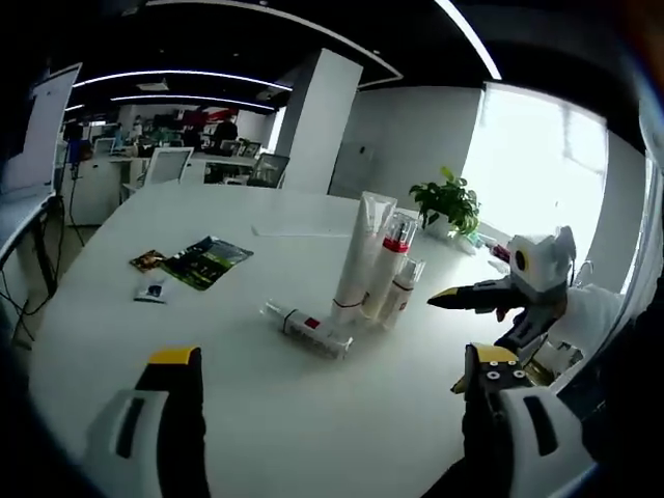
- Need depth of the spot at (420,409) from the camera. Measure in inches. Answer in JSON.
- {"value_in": 7.4}
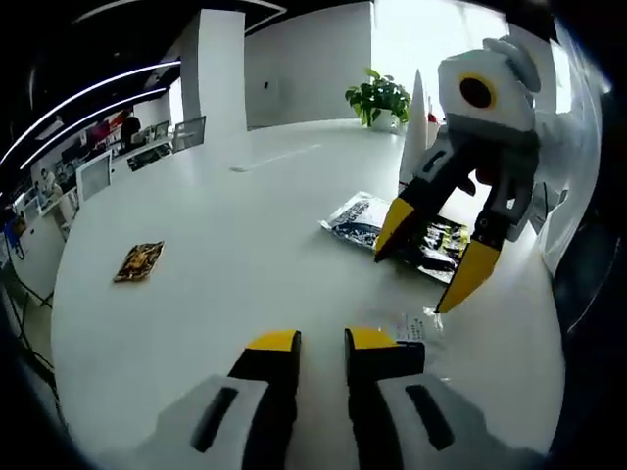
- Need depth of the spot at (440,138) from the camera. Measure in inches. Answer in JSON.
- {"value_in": 5.6}
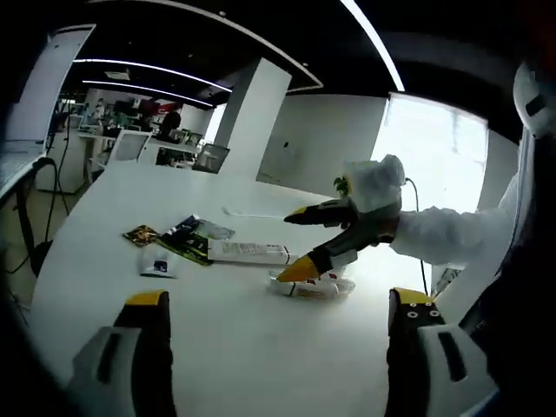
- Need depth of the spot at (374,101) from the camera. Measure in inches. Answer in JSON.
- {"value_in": 93.9}
